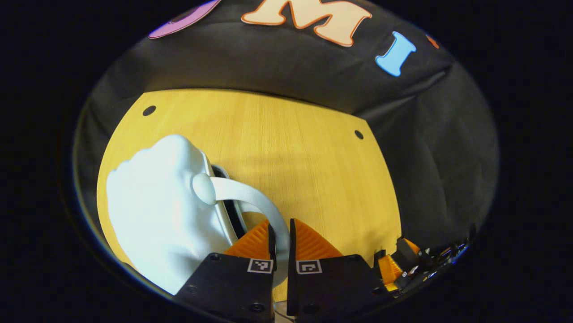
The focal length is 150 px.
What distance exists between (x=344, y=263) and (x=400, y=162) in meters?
0.744

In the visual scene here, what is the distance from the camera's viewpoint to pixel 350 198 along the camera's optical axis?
413 mm

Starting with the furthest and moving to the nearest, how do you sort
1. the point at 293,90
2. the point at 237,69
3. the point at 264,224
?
1. the point at 293,90
2. the point at 237,69
3. the point at 264,224

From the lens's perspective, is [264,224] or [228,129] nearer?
[264,224]

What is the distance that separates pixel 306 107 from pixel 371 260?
72.7 centimetres

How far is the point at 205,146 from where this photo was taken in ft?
1.064

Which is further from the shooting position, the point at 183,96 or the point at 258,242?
the point at 183,96

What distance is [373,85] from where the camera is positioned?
431 mm

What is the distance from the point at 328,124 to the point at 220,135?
41.0cm

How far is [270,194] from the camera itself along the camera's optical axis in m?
0.331

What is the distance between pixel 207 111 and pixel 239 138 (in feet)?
0.533

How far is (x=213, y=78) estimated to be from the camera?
0.362 m

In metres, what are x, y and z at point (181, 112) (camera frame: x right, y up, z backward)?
(-0.334, 0.184, -0.335)

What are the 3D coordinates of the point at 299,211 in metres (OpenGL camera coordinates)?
(0.030, -0.133, -0.336)

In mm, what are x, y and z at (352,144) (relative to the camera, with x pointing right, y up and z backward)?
(272, 93, -547)

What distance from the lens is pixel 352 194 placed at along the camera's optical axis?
1.394 ft

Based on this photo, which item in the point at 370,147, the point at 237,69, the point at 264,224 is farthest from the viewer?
the point at 370,147

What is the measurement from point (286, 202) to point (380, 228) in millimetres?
404

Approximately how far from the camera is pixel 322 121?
541 mm

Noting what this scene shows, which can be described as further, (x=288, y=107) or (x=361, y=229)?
(x=288, y=107)

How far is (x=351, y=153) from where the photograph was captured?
1.687 feet

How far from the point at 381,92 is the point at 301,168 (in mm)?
546

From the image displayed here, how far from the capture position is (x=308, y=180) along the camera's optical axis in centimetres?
38.9
